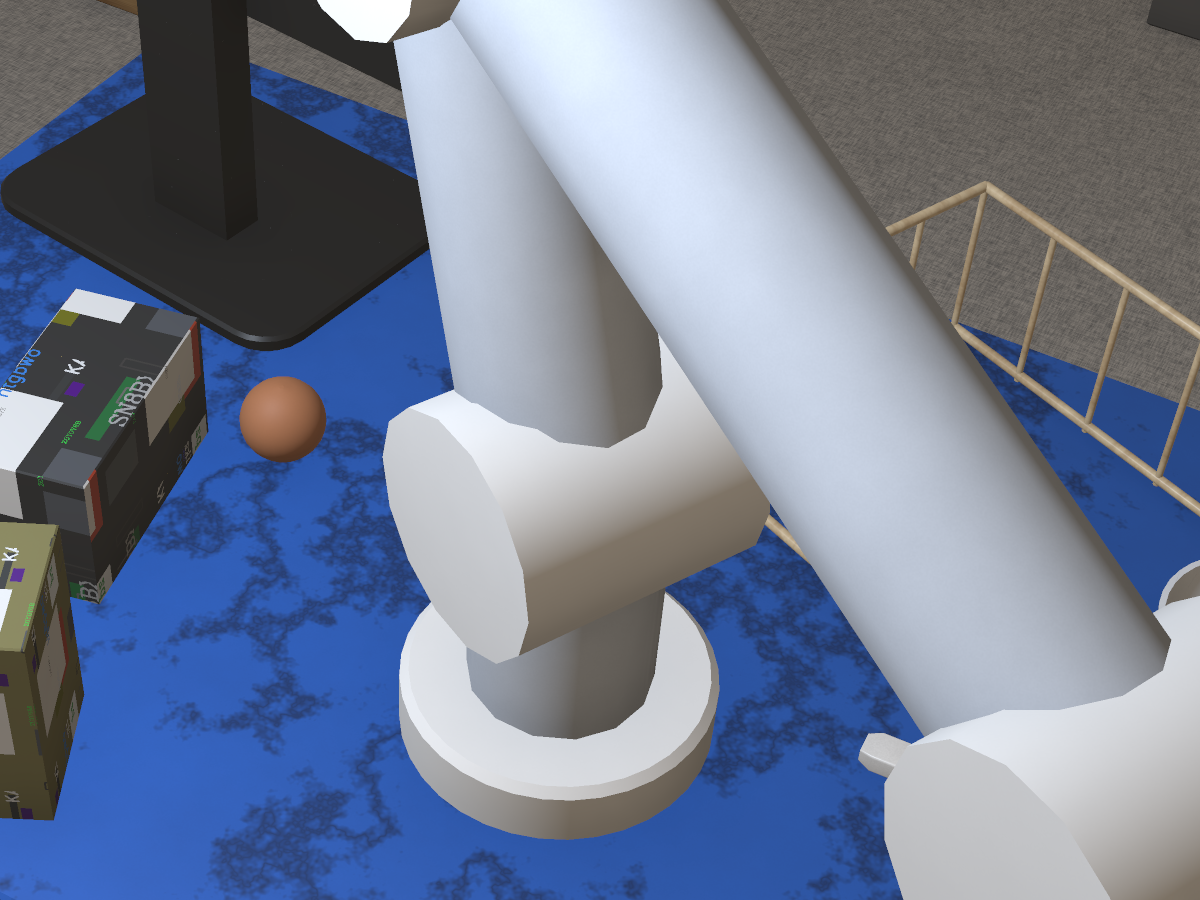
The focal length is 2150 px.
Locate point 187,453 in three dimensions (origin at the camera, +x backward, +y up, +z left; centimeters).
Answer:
(-106.9, -0.2, 20.5)

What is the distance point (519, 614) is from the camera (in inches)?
32.16

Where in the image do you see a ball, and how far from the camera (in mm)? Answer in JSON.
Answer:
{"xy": [282, 419], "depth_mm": 1050}

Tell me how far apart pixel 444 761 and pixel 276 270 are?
0.37 meters

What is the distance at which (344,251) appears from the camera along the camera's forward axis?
119.2 cm

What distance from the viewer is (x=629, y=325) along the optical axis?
0.81 meters

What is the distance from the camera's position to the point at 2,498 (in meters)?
0.97

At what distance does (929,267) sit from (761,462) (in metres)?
1.62

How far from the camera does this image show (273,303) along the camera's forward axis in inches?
45.46

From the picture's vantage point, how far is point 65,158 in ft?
4.06

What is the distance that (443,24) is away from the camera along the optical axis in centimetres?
74.7

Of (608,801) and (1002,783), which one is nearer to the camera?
(1002,783)

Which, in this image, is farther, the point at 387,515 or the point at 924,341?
the point at 387,515

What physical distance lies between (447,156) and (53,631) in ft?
0.90

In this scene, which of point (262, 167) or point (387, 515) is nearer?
point (387, 515)

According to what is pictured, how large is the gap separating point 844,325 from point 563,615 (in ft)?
0.67

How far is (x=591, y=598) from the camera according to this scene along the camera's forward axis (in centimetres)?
82.9

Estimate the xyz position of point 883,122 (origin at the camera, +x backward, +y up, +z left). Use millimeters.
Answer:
(-2468, 376, -325)
